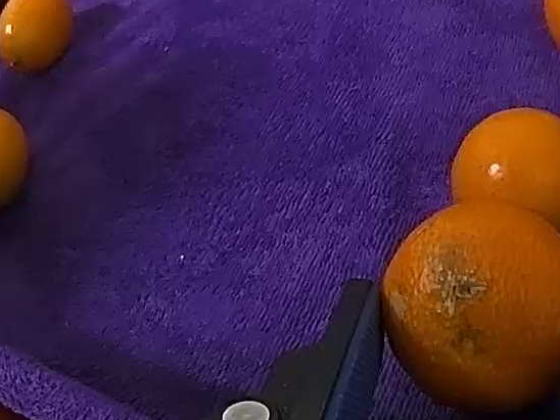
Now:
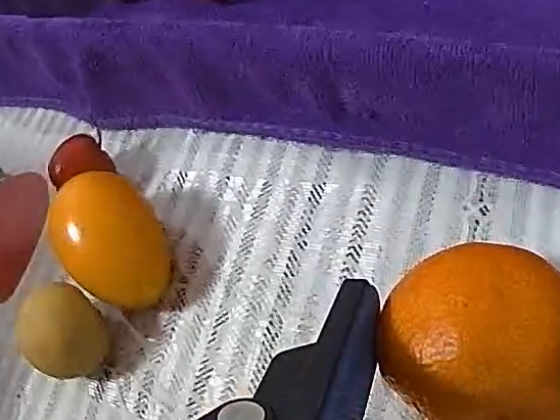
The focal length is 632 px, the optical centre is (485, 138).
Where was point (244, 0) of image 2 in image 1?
[7, 219]
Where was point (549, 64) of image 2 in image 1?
out of view
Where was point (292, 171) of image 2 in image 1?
out of view
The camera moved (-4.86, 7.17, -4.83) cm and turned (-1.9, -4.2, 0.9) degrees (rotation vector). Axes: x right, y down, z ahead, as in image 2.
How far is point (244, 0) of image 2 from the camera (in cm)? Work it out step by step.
In image 1: (7, 219)
Lens distortion: too large to triangulate
Estimated depth ≈ 21.7 cm
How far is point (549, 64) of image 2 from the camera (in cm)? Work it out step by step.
In image 1: out of view, so can't triangulate
Estimated depth ≈ 13.9 cm
